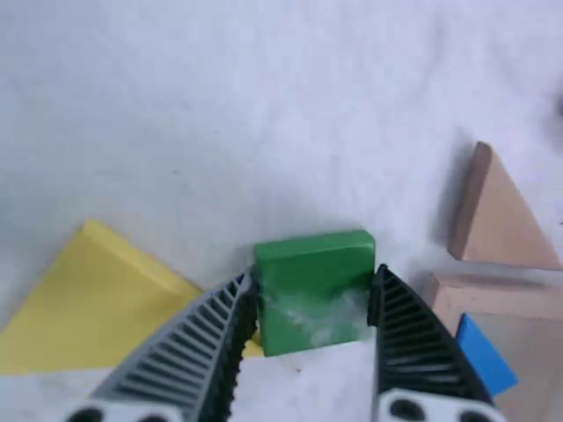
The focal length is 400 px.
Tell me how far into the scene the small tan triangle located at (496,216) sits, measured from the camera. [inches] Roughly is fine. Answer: roughly 4 inches
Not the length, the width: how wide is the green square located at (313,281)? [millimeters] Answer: roughly 32 millimeters
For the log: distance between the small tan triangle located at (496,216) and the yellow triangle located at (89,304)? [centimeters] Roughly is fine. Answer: roughly 12 centimeters
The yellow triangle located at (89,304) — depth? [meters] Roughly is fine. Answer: roughly 0.12 meters
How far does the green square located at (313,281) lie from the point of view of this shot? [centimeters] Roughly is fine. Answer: roughly 11 centimeters
